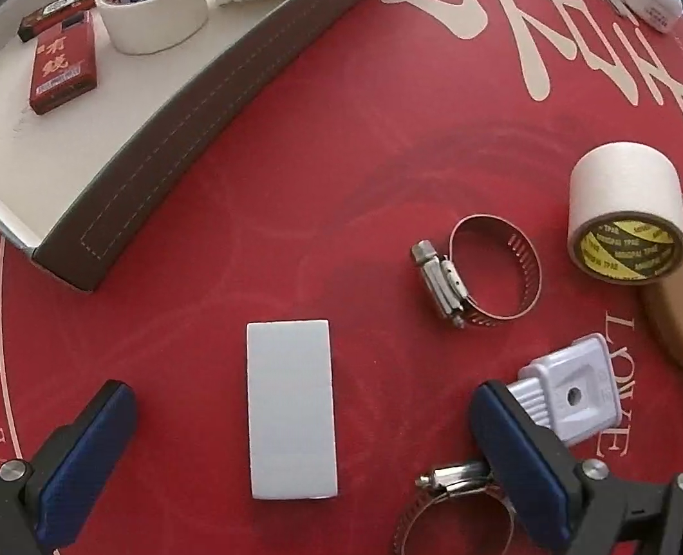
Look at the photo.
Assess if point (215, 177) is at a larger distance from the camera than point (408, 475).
yes
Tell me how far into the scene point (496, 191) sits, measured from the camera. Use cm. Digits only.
14.3
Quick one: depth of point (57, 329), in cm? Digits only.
11.0
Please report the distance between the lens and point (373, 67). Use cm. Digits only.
16.0
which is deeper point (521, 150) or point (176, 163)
point (521, 150)
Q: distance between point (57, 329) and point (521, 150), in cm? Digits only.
19.4
